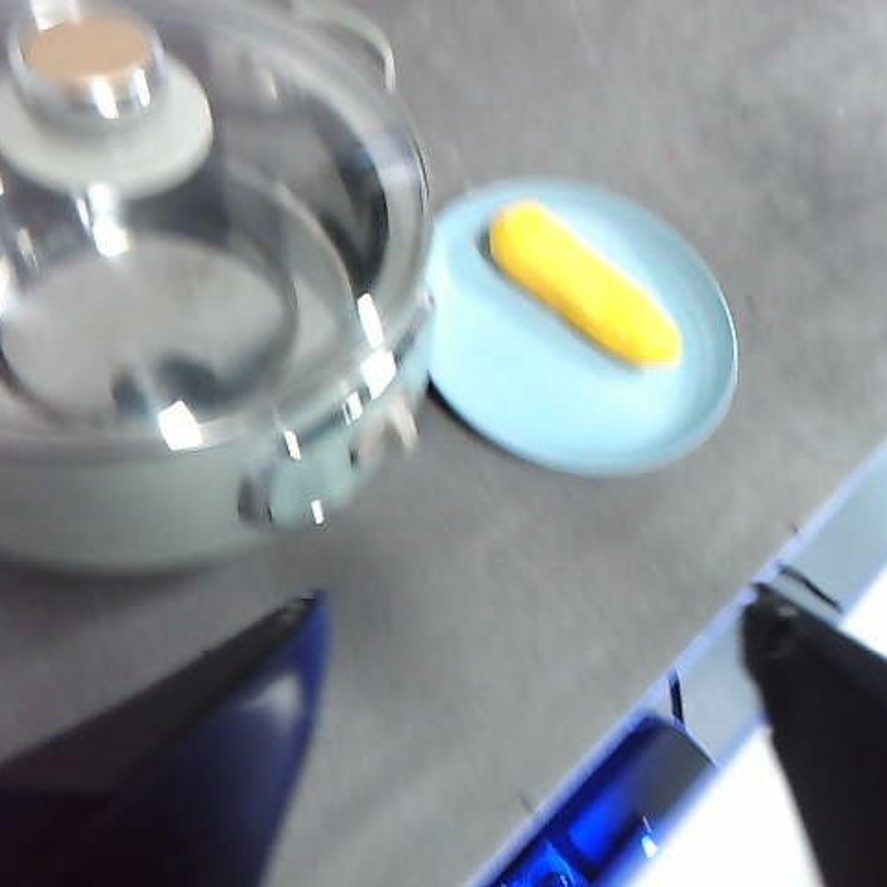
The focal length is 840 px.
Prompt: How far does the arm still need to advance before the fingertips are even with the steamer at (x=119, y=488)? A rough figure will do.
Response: 6 inches

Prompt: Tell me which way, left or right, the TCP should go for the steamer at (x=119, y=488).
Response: left

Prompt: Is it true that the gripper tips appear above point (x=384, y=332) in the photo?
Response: no

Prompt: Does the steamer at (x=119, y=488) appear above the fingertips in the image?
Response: yes

